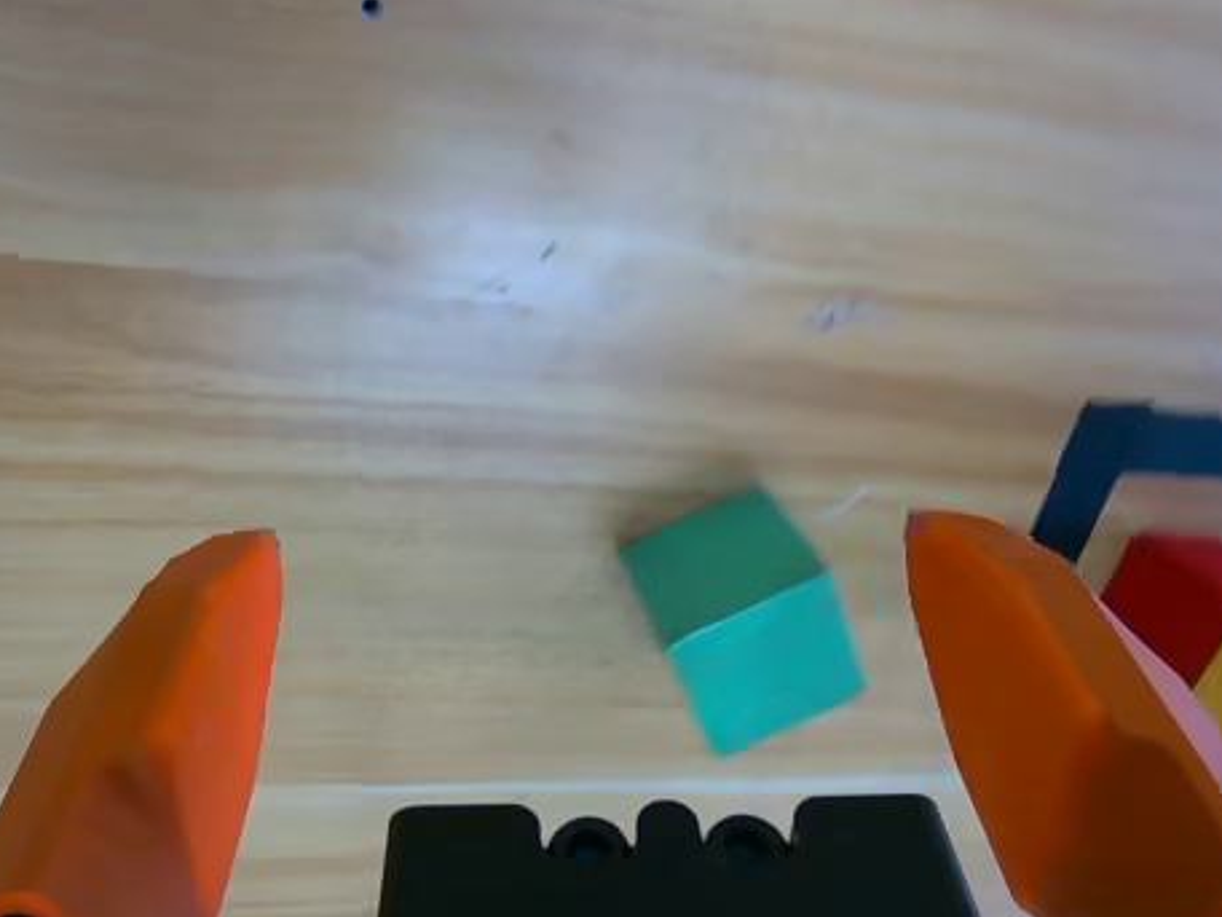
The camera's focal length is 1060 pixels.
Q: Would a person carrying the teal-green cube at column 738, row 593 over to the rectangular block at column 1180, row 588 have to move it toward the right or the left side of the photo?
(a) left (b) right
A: (b)
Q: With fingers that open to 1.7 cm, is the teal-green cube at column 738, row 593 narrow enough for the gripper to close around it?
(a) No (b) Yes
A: (a)
